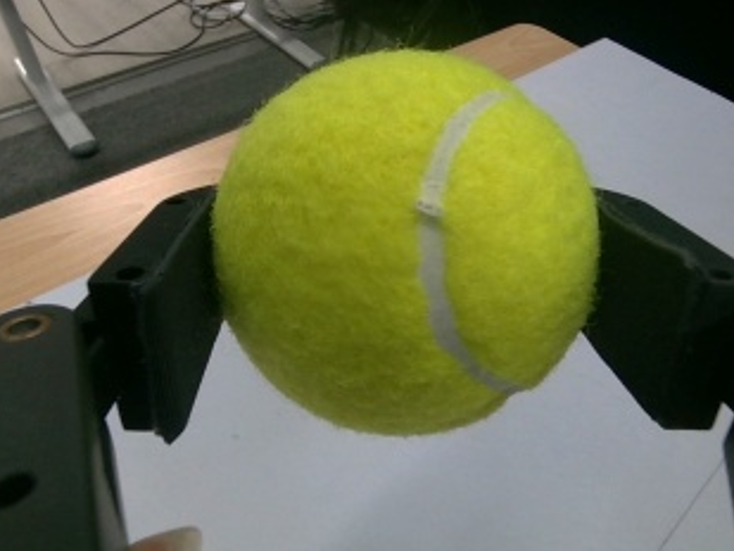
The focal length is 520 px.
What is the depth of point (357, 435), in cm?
25.7
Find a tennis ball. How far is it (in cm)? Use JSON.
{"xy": [407, 212], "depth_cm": 7.4}
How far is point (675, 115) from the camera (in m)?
0.48
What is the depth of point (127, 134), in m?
1.46
